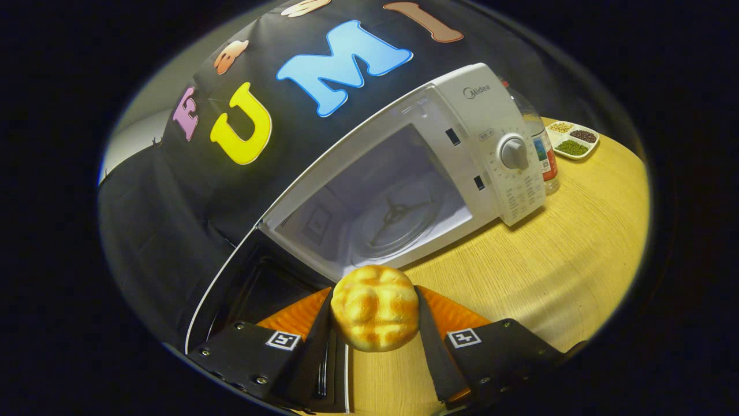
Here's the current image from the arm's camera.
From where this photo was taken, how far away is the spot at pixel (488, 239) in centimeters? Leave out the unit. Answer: 24.9
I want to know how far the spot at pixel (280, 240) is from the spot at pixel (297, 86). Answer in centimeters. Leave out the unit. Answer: 53.3
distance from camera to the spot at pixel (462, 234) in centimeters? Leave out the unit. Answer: 26.9
